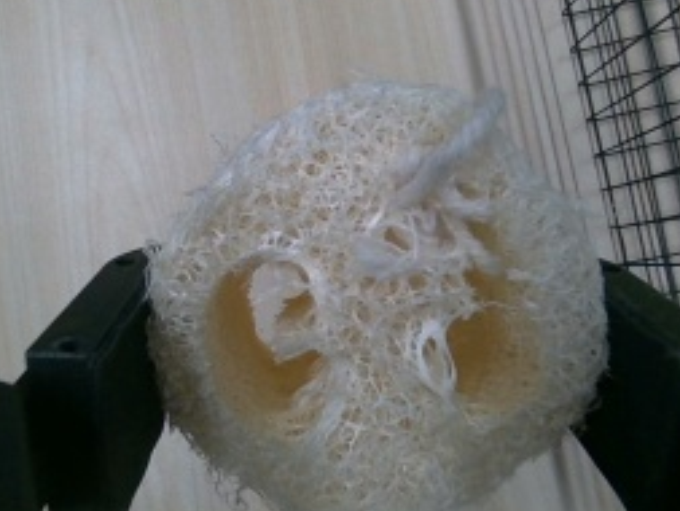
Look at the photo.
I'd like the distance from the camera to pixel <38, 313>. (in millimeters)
About 213 mm.

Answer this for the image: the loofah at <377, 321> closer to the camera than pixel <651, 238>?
Yes.

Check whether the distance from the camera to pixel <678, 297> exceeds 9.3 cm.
Yes.

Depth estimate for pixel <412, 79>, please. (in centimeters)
About 21.8 cm.

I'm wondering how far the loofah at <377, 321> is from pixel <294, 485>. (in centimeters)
About 2.2 cm.

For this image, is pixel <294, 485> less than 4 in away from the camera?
Yes.

